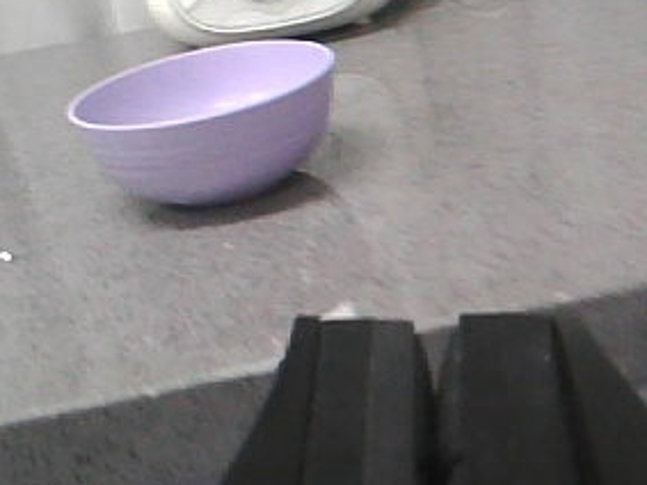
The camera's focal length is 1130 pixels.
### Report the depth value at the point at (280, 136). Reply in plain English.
Its depth is about 53.8 cm.

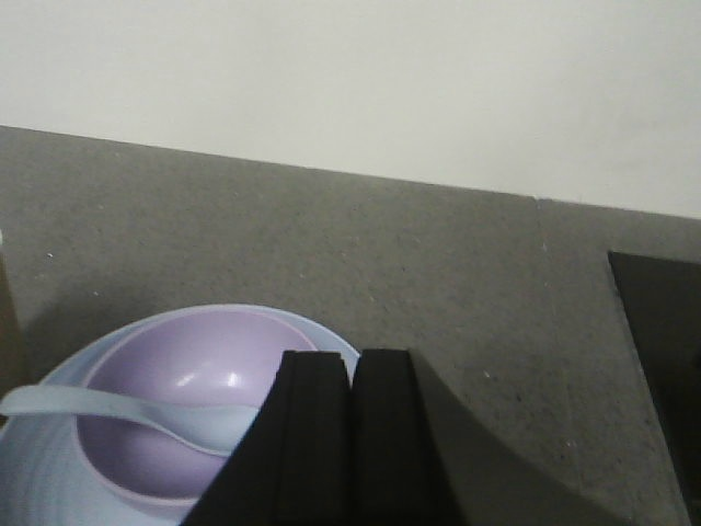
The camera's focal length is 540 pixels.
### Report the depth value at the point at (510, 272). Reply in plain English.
Its depth is about 50.7 cm.

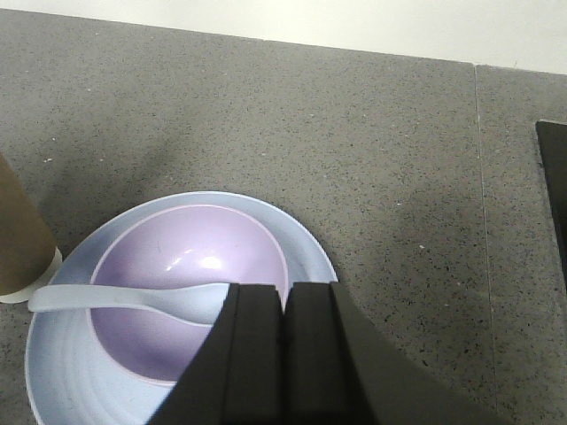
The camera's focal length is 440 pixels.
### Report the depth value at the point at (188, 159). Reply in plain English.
Its depth is about 45.8 cm.

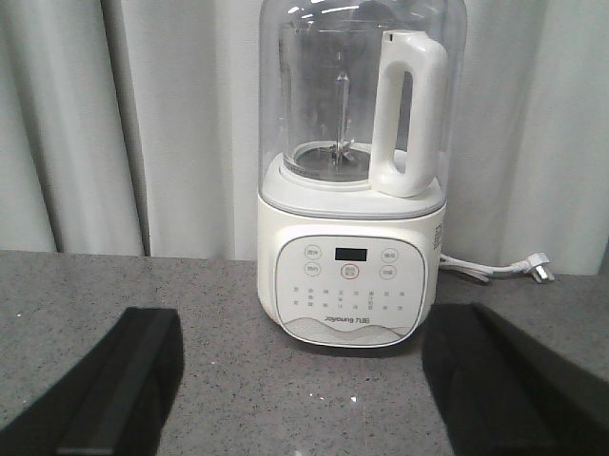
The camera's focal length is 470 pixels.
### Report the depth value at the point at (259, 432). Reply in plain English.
Its depth is about 42.5 cm.

